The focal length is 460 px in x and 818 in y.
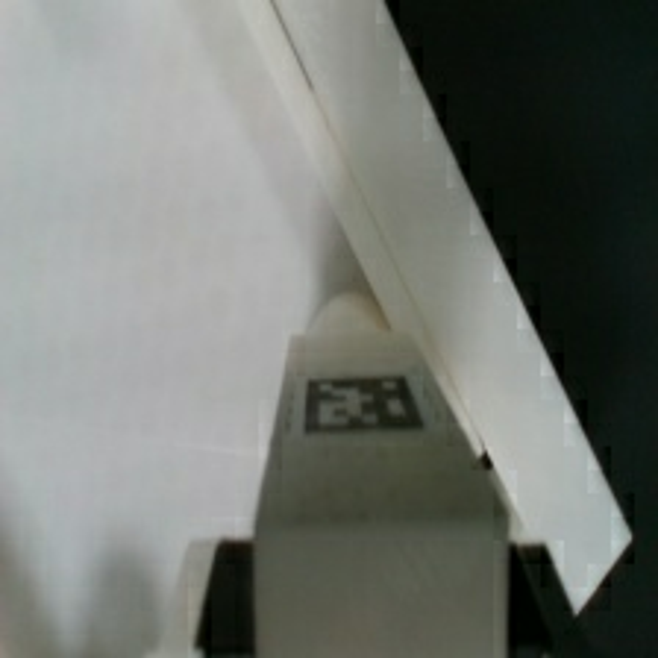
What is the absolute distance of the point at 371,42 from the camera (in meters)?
0.109

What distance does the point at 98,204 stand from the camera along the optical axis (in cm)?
14.3

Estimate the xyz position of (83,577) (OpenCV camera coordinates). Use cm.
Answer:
(-8.3, 4.8, 15.6)

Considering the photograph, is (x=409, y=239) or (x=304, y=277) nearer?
(x=409, y=239)

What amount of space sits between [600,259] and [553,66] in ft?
0.115

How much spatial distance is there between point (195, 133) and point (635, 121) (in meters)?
0.127

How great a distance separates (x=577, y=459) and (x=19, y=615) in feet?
0.587

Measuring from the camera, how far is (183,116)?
138mm

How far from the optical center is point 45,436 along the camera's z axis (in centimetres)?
15.3

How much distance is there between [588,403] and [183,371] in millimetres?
125

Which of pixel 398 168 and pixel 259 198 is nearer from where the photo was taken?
pixel 398 168

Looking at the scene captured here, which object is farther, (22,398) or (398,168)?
(22,398)

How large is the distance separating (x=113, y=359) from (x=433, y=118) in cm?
10.7

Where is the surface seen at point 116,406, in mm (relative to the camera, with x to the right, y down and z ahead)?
(-70, 15, 150)

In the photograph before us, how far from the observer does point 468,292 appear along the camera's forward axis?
0.114m

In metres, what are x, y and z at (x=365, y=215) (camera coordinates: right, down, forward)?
(0.008, -0.015, 0.114)

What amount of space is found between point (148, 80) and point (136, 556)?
0.280 feet

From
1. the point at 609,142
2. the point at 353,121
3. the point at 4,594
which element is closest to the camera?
the point at 353,121

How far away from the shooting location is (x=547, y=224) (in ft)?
0.451

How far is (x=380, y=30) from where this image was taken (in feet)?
0.357

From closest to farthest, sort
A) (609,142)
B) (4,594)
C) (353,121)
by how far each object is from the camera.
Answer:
(353,121) → (609,142) → (4,594)

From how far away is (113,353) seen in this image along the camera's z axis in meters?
0.148

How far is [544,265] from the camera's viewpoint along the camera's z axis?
5.46 inches
